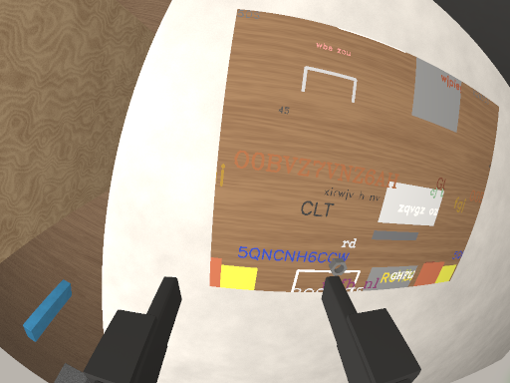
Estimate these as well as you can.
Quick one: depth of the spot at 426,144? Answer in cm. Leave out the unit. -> 16
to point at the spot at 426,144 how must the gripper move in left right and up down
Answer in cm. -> right: 14 / up: 7
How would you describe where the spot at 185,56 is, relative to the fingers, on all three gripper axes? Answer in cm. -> left: 4 / up: 12 / forward: 7
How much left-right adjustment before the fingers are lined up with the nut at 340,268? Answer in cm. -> right: 7
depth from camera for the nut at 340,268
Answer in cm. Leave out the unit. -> 18
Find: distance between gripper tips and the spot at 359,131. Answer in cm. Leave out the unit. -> 12
